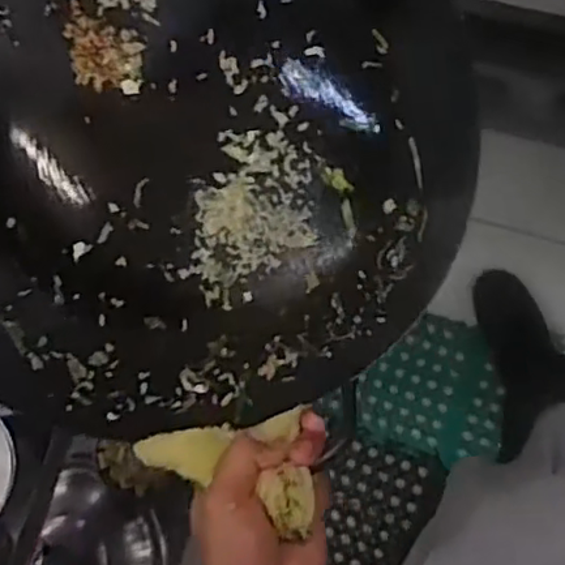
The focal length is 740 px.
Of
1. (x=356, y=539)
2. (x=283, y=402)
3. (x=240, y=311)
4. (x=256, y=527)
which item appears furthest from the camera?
(x=356, y=539)

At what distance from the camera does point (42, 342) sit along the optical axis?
1.833ft

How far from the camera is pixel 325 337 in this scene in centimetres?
55.2

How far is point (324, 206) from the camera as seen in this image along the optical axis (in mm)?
602

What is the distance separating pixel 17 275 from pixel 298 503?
0.894 ft

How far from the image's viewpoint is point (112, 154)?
2.029ft

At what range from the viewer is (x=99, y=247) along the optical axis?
60.9 centimetres

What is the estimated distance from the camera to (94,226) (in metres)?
0.61

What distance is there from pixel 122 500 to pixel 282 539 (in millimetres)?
1140

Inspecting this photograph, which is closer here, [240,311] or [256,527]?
[256,527]

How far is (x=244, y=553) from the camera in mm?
455

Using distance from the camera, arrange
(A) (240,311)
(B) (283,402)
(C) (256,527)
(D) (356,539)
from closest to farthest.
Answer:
(C) (256,527) < (B) (283,402) < (A) (240,311) < (D) (356,539)

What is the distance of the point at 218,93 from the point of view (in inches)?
24.31

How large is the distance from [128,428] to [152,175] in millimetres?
211

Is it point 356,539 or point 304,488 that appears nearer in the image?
point 304,488

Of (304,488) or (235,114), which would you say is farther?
(235,114)

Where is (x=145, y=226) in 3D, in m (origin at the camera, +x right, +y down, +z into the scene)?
(-0.111, -0.048, 0.618)

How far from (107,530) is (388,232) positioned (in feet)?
3.76

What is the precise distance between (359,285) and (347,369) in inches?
2.64

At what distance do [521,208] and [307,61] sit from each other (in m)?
0.95

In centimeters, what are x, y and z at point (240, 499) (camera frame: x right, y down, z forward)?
(-2.3, 12.5, 46.3)

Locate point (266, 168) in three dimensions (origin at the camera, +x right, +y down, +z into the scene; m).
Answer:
(-0.013, -0.096, 0.615)

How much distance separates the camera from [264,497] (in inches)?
18.38
